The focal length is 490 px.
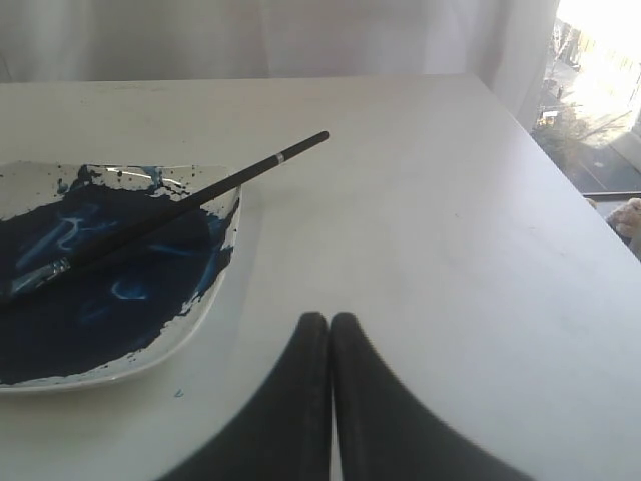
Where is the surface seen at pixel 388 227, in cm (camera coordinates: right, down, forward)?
(5.8, 0.7, 41.9)

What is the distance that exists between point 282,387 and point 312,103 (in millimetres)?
576

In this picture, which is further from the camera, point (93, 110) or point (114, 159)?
point (93, 110)

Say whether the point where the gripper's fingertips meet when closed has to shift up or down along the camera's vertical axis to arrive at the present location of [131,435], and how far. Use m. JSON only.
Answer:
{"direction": "down", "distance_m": 0.083}

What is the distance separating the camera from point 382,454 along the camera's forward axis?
0.063 metres

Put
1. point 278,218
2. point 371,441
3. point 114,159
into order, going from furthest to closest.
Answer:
1. point 114,159
2. point 278,218
3. point 371,441

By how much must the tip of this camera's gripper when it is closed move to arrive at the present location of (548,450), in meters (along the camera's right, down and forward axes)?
(0.118, 0.087, 0.141)

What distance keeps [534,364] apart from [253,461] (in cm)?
28.5

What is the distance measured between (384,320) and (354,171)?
19.8 centimetres

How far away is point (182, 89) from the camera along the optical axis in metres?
0.670

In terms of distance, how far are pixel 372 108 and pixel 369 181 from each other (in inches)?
6.90

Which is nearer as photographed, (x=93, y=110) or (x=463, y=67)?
(x=93, y=110)

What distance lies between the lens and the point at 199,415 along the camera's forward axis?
0.279m

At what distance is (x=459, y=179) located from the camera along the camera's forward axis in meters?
0.481

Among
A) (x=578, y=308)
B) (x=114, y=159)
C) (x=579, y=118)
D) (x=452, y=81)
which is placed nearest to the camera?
(x=578, y=308)

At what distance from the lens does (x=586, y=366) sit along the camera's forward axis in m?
0.304

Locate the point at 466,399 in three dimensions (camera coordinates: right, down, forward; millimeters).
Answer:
(84, 103, 285)

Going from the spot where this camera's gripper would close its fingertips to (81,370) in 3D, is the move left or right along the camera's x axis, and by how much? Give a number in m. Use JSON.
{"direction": "left", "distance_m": 0.142}

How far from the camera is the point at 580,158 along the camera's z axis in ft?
6.770

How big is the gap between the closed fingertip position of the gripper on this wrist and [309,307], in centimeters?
22.7

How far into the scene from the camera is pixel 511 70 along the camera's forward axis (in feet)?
2.659

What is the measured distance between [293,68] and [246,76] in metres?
0.076

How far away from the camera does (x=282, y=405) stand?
79 mm

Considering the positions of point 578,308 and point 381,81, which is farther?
point 381,81

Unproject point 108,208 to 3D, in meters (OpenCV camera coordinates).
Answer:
(-0.184, -0.009, 0.434)

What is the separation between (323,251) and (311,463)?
33.2 centimetres

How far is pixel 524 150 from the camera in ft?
1.740
